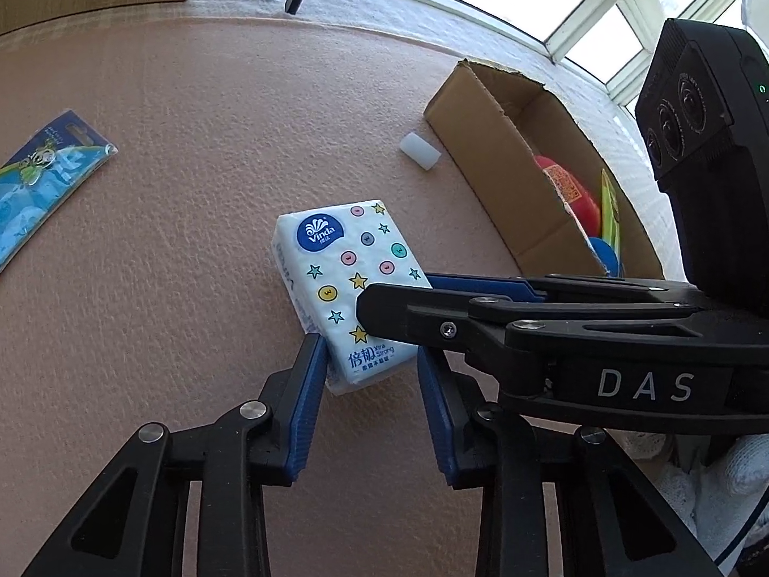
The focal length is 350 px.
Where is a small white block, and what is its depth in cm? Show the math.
Location: (414, 145)
Endpoints: (404, 137), (435, 163)
Apparent span = sqrt((435 - 404)^2 + (163 - 137)^2) = 40 px
Actual span: about 3.1 cm
Distance from the camera = focal length * actual span / apparent span = 350 * 3.1 / 40 = 27.1 cm
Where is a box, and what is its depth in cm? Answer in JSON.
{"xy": [492, 117], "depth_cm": 23.4}
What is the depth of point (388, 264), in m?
0.146
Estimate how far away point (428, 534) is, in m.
0.132
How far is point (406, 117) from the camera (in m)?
0.283
